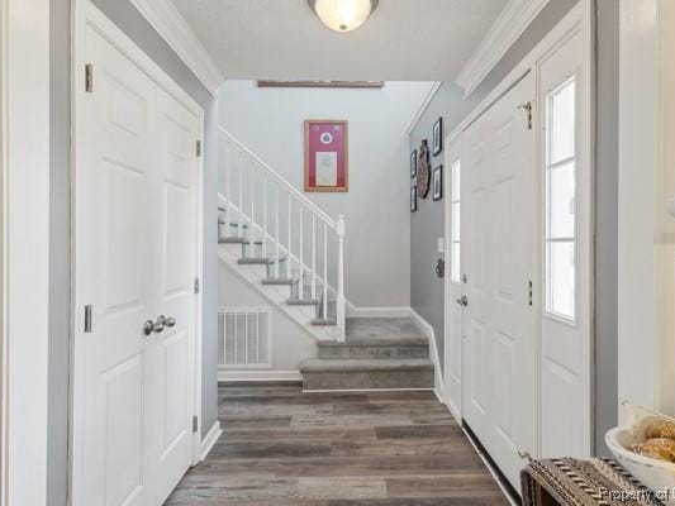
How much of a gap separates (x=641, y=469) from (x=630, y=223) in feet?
2.14

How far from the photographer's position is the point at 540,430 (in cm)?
183

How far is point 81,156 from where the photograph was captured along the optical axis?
1.40 meters

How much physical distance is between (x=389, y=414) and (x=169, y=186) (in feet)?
7.07

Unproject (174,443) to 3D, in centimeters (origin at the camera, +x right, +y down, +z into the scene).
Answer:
(-81, 95, 220)

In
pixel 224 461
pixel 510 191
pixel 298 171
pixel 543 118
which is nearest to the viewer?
pixel 543 118

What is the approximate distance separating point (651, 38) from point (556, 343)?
3.54 feet

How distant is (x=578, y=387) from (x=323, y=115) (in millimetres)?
4160

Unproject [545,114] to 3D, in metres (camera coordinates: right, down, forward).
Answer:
(0.84, -0.56, 1.76)

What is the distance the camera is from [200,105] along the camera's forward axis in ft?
8.43

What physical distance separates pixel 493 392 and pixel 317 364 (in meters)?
1.64

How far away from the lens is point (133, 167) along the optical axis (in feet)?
5.73

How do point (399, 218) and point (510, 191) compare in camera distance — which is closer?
point (510, 191)

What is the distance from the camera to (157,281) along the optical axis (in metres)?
1.97

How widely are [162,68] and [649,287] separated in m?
2.06

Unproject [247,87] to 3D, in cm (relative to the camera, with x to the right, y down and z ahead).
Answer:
(-101, -187, 496)

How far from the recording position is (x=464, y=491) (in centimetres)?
219

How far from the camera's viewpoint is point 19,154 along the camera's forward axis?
1088 millimetres

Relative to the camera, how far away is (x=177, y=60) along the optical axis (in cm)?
220

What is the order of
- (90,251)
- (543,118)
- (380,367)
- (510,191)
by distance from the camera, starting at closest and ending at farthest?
1. (90,251)
2. (543,118)
3. (510,191)
4. (380,367)

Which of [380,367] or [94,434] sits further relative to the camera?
[380,367]

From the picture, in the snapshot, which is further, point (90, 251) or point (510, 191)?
point (510, 191)

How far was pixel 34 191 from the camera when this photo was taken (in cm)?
115
